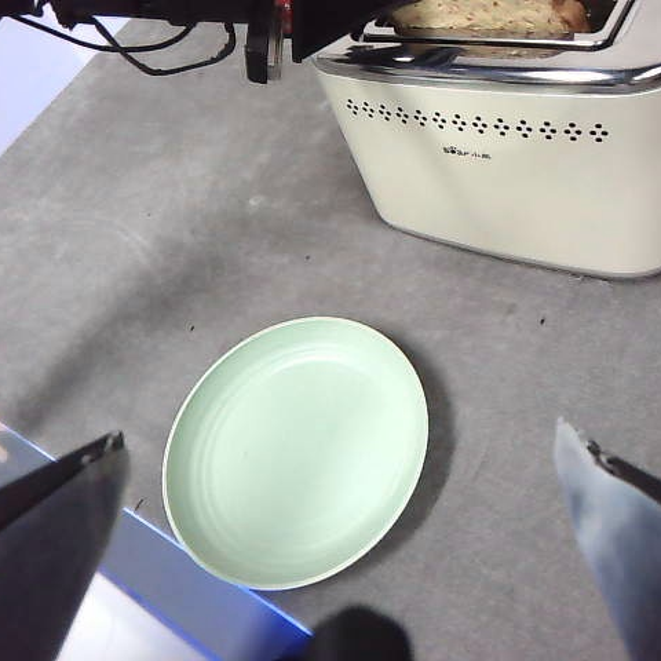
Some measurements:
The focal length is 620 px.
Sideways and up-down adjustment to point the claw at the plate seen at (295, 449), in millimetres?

left by 38 and down by 171

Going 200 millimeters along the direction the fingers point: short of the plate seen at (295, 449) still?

yes

